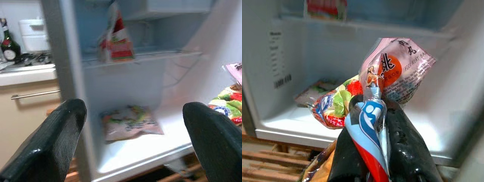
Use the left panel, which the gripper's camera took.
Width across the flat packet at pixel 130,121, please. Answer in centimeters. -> 14.7 cm
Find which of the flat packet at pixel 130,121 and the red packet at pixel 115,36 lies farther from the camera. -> the flat packet
